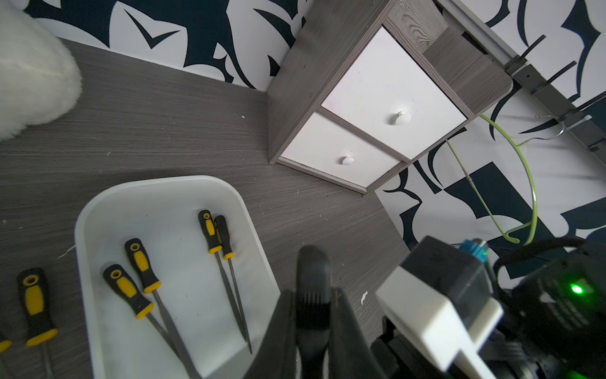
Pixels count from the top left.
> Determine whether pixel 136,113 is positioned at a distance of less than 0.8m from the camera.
Yes.
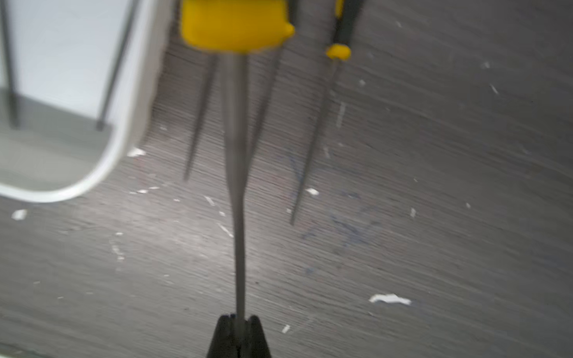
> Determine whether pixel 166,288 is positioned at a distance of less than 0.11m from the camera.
No.
